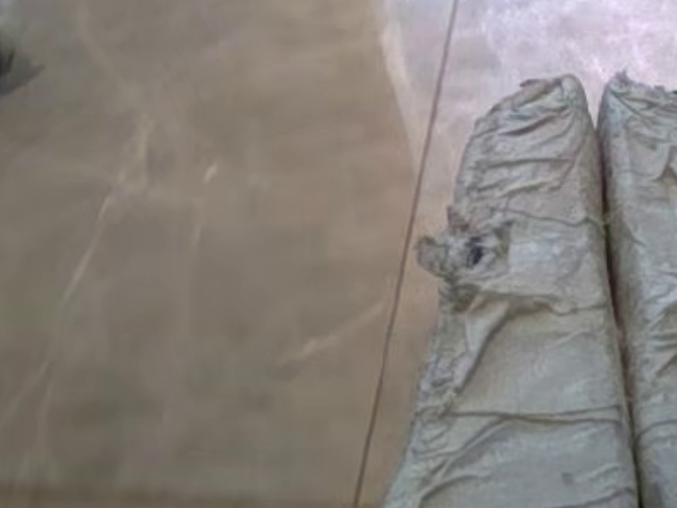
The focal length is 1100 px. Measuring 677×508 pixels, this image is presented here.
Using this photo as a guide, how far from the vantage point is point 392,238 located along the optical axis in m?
1.030

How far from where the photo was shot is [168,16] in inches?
51.54

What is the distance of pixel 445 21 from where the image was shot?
1.204 meters

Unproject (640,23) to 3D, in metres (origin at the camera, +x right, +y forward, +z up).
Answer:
(0.321, 1.137, 0.248)

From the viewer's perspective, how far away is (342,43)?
121.5 centimetres

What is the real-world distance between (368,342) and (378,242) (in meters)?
0.110

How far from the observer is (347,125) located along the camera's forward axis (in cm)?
113.2

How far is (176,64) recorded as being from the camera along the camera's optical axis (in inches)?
49.28

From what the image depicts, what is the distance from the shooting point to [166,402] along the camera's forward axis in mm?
974

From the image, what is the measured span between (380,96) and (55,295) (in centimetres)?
37.2

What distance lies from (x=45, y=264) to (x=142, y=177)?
12.8 centimetres

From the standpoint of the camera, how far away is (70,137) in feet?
3.966

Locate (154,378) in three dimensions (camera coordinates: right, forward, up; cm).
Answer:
(-15.5, 99.2, -10.5)

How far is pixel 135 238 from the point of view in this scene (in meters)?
1.099

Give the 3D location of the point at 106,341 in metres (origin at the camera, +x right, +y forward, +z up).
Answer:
(-0.203, 1.028, -0.075)

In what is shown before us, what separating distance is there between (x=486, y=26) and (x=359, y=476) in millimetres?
534

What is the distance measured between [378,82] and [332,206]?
17.1cm
